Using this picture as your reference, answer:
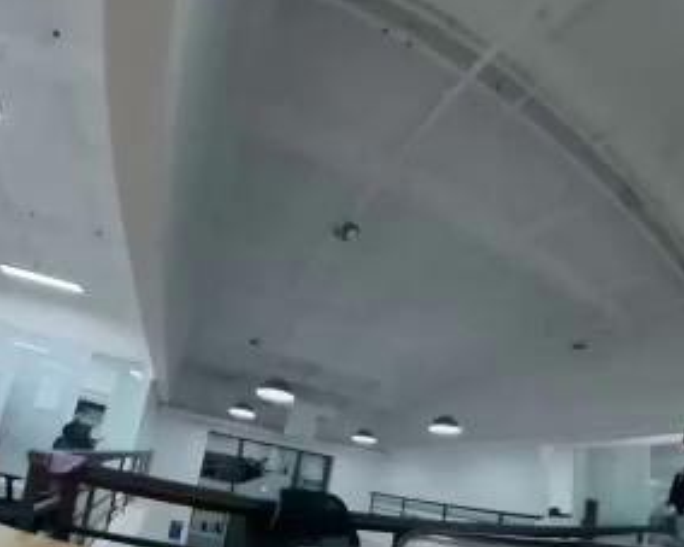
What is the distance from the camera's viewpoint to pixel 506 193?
2853mm

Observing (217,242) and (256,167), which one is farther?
(217,242)

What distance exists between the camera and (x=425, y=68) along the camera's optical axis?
2242 millimetres

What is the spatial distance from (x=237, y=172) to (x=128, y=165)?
5.576 feet

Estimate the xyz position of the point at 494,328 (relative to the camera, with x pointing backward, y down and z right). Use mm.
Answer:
(-4296, 618, 1878)

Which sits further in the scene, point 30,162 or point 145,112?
point 30,162

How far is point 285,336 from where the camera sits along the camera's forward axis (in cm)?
516.8

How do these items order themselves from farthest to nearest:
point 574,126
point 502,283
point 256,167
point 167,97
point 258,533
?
point 502,283 > point 256,167 > point 574,126 > point 167,97 > point 258,533

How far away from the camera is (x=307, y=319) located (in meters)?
4.764

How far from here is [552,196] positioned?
275.6 centimetres

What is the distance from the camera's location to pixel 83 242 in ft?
14.459

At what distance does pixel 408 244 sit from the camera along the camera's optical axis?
348.5 cm

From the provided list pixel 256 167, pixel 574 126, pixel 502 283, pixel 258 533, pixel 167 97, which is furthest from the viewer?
pixel 502 283

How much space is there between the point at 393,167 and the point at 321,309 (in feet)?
7.206

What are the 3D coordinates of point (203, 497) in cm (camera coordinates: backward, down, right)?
(-111.9, 82.2, -52.1)

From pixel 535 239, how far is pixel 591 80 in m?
1.504

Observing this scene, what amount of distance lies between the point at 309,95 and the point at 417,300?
8.102 feet

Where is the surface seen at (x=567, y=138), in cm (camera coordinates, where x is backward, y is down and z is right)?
(-228.0, -95.0, 147.3)

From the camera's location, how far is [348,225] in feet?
8.989

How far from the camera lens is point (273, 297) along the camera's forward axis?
446.4 centimetres

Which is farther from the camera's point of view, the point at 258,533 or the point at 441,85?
the point at 441,85

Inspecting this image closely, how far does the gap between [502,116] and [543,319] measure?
2.569 m

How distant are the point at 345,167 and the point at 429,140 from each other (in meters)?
0.680
